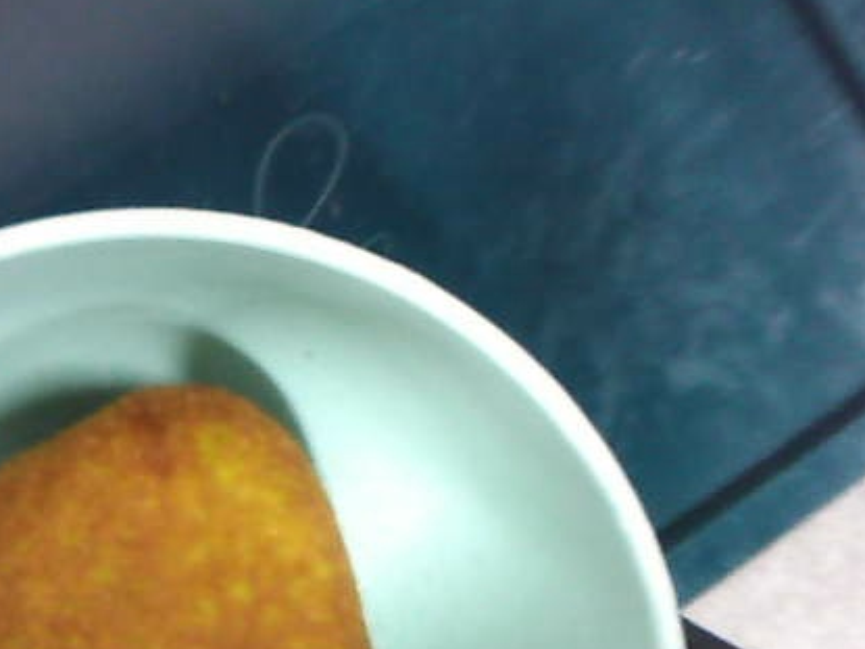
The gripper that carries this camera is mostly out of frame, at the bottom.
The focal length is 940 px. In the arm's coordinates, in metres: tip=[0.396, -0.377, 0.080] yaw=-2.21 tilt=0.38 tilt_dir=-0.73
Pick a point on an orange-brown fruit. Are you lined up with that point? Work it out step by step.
Orange-brown fruit: pixel (165, 641)
Where the gripper would land: (300, 638)
Error right in the image ≈ -0.017 m
Error up in the image ≈ 0.001 m
Image right, in the arm's axes = (cos(yaw), sin(yaw)) = (cos(-2.21), sin(-2.21)) = (-0.597, -0.803)
Image up, in the arm's axes = (-sin(yaw), cos(yaw)) = (0.803, -0.597)
Move = error right × image right + error up × image up = -0.017 × (-0.597, -0.803) + 0.001 × (0.803, -0.597) = (0.011, 0.013) m
Goal = tip + move = (0.396, -0.377) + (0.011, 0.013) = (0.407, -0.364) m
Distance to move = √(0.011² + 0.013²) = 0.017 m
Lined up (within 0.02 m)? 0.017 < 0.02, so yes
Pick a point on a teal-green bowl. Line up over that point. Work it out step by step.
Teal-green bowl: pixel (526, 516)
Where the gripper would land: (300, 638)
Error right in the image ≈ 0.032 m
Error up in the image ≈ 0.015 m
Image right, in the arm's axes = (cos(yaw), sin(yaw)) = (cos(-2.21), sin(-2.21)) = (-0.597, -0.803)
Image up, in the arm's axes = (-sin(yaw), cos(yaw)) = (0.803, -0.597)
Move = error right × image right + error up × image up = 0.032 × (-0.597, -0.803) + 0.015 × (0.803, -0.597) = (-0.007, -0.035) m
Goal = tip + move = (0.396, -0.377) + (-0.007, -0.035) = (0.389, -0.412) m
Distance to move = √((-0.007)² + (-0.035)²) = 0.036 m
Lined up before the move (within 0.02 m)? 0.036 ≥ 0.02, so no
